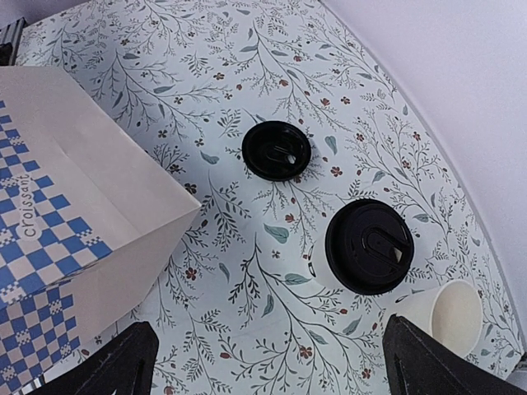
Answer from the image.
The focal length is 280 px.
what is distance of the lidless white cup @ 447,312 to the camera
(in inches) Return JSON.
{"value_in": 9.8}
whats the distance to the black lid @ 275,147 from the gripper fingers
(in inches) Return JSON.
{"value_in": 12.1}
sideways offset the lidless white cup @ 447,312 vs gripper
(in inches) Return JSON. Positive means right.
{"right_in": 8.0}
